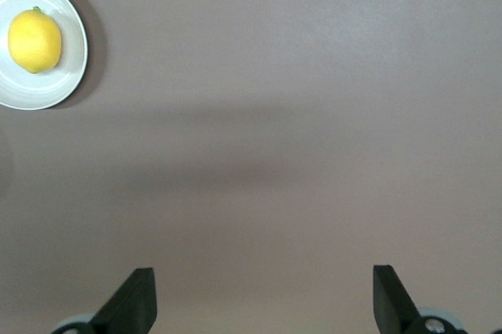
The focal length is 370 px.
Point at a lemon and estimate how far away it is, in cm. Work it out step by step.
Location: (35, 40)
Opposite edges: (15, 61), (55, 22)
Size in the image = sqrt((55 - 15)^2 + (61 - 22)^2) = 56 px
Real size: about 7.7 cm
Distance = focal length * real size / size in the image = 370 * 7.7 / 56 = 50.9 cm
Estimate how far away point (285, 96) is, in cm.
57.1
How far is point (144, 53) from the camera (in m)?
0.562
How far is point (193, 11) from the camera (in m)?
0.549
